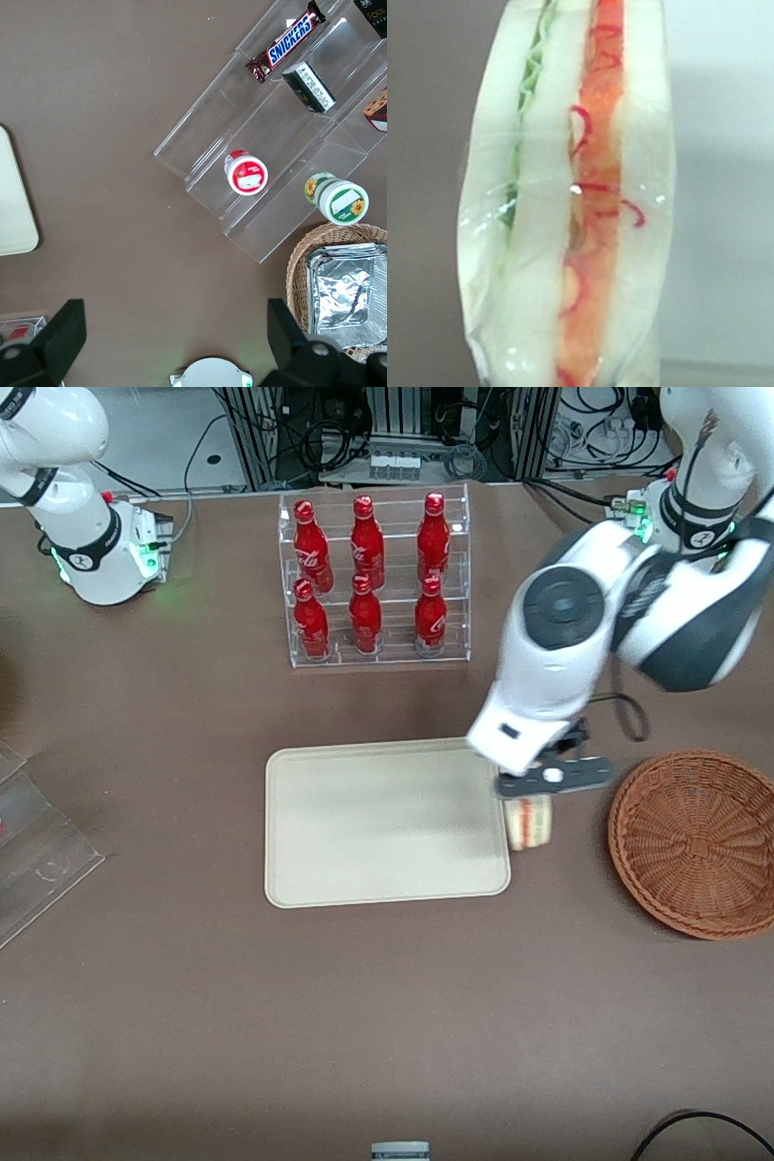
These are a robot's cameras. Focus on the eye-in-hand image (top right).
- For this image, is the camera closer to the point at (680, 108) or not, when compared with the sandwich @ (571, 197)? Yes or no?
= No.
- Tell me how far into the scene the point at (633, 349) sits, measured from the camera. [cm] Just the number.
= 12.8
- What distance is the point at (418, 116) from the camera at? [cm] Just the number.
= 38.7
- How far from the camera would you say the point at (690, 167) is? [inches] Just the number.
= 14.9
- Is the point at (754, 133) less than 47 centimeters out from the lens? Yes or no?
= Yes.
